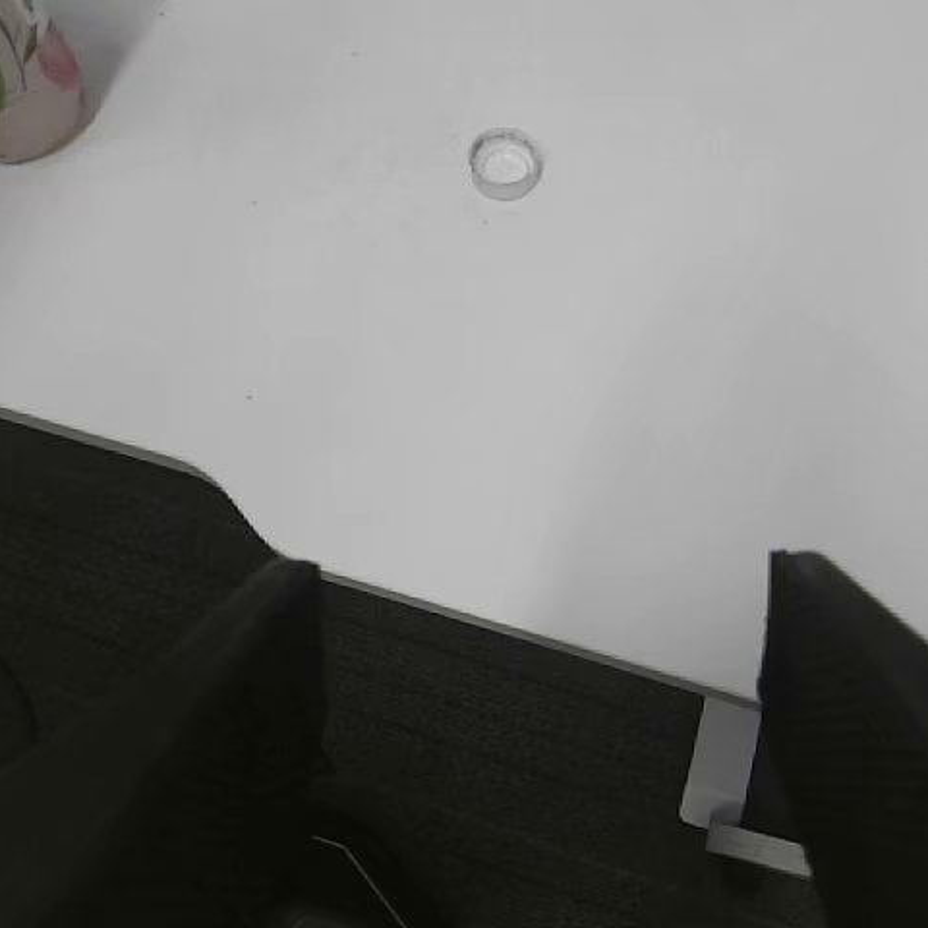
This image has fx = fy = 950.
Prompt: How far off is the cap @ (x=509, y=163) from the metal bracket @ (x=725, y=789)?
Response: 28.5 inches

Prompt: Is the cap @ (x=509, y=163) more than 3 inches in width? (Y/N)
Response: N

